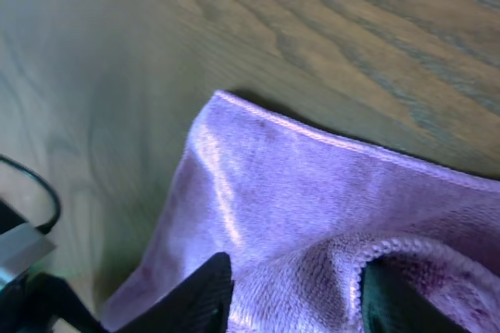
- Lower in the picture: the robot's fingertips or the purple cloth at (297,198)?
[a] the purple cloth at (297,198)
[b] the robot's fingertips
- [b]
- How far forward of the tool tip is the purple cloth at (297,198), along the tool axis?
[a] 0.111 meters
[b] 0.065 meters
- [b]
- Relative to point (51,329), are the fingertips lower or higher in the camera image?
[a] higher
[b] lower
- [a]
